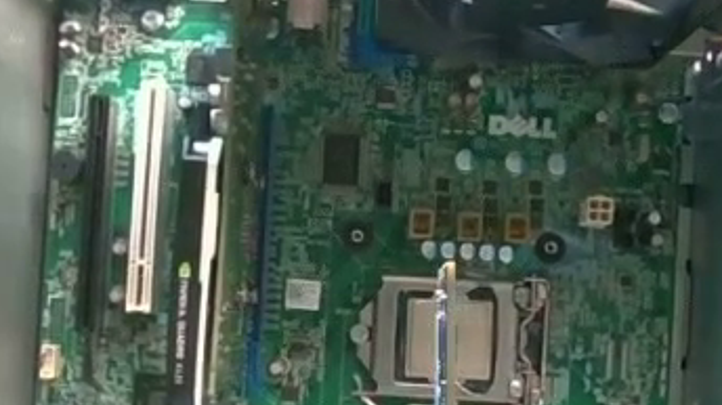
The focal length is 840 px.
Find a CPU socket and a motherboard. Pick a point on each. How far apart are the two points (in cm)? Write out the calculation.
CPU socket: pixel (500, 315), depth ≈ 31.9 cm
Motherboard: pixel (265, 187), depth ≈ 31.2 cm
Offset in the image plane ≈ 10.1 cm
Depth offset = 31.9 - 31.2 = 0.7 cm
Total distance = sqrt(offset in the image plane^2 + depth offset^2) = sqrt(10.1^2 + 0.7^2) = 10.1 cm
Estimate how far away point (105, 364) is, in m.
0.320
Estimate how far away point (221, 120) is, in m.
0.264
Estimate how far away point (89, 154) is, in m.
0.311
